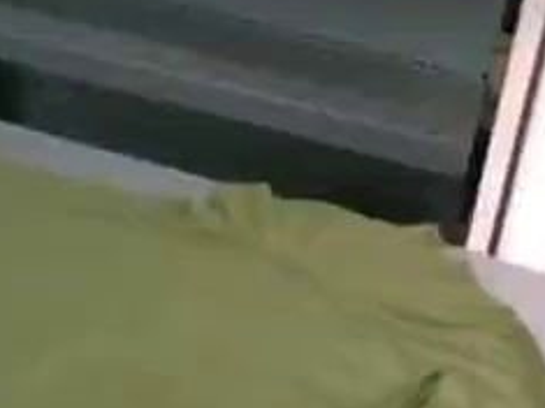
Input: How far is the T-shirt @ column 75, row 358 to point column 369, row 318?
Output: 14 centimetres
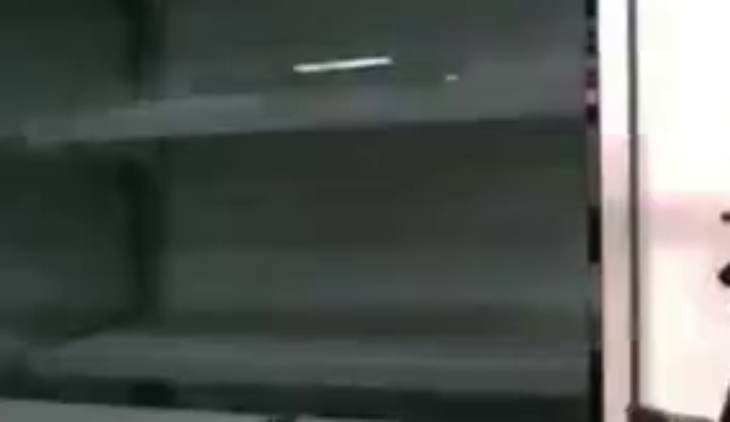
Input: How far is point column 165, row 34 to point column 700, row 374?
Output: 119 centimetres
